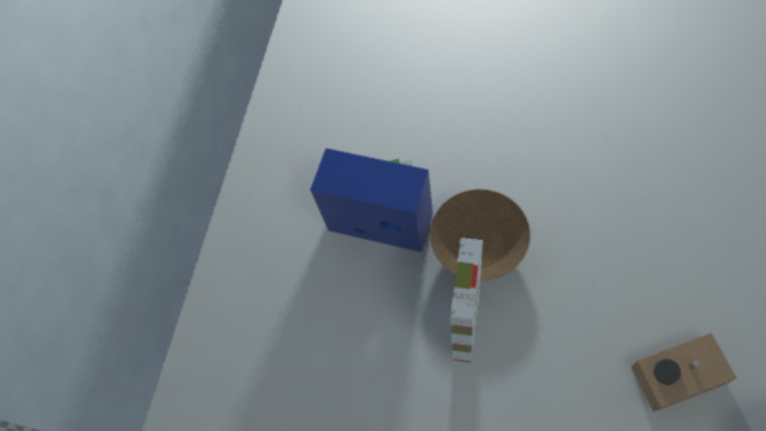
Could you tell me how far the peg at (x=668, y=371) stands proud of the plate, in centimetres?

0.7

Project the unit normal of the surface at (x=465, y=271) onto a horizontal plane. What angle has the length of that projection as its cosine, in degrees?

90

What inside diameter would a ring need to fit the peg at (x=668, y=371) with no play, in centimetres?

2.7

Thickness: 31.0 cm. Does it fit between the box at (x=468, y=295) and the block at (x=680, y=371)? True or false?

false

